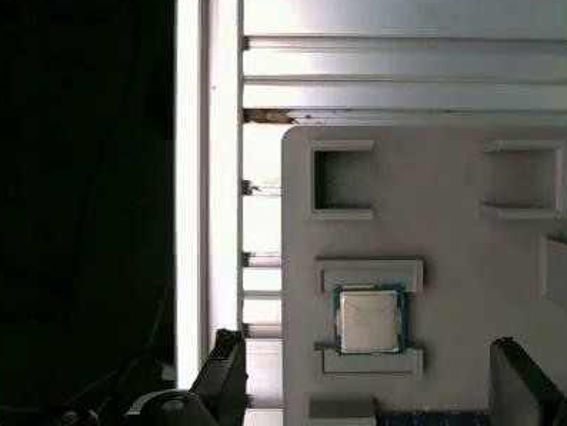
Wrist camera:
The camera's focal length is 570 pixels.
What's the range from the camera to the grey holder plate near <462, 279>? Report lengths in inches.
Its depth is about 12.0 in.
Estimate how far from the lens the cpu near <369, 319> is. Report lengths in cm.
Its depth is about 29.9 cm.
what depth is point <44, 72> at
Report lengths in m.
1.189 m.
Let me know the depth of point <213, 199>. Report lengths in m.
That's 0.323 m.
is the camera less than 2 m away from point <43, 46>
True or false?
True
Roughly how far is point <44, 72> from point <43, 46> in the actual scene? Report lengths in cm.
Approximately 5.3 cm.
